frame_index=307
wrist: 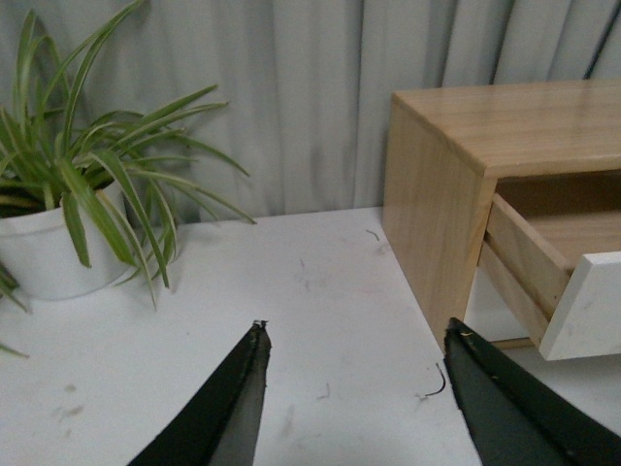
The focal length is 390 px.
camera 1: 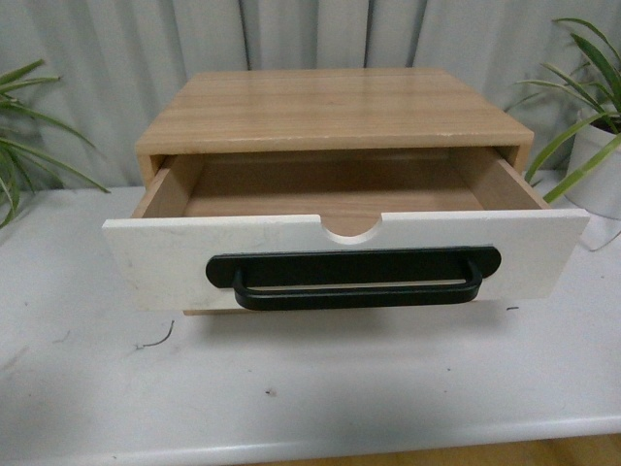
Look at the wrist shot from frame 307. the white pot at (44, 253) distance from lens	0.441 m
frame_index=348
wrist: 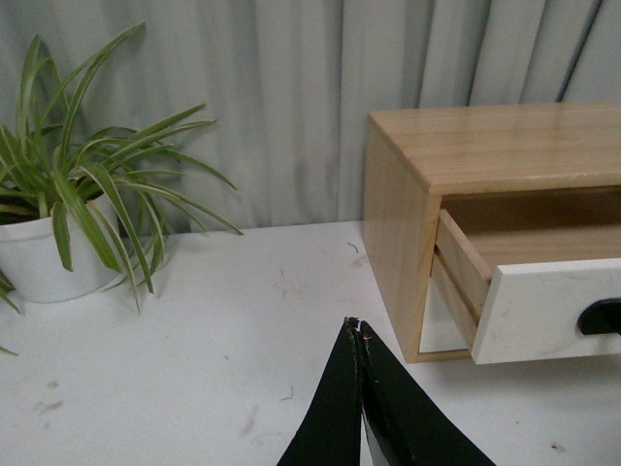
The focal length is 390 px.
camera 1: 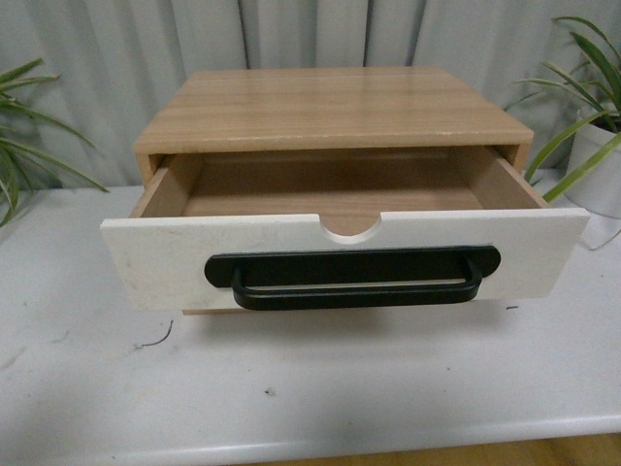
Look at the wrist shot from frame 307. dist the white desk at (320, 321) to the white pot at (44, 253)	0.328 m
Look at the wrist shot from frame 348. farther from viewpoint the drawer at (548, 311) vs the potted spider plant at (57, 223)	The potted spider plant
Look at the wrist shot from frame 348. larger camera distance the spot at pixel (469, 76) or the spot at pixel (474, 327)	The spot at pixel (469, 76)
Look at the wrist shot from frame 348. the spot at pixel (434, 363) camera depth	0.416 m
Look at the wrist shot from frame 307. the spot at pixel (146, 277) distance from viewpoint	0.472 m
